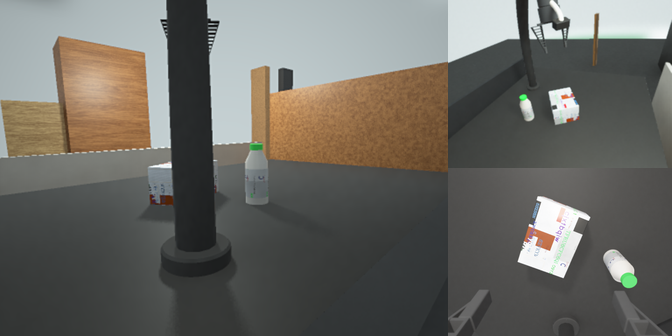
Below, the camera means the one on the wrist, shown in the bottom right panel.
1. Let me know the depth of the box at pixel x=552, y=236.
14 inches, roughly.
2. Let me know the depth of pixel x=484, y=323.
22 inches, roughly.
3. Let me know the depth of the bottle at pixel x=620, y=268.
14 inches, roughly.
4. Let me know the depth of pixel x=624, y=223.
16 inches, roughly.
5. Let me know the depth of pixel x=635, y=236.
17 inches, roughly.
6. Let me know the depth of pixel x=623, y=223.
16 inches, roughly.
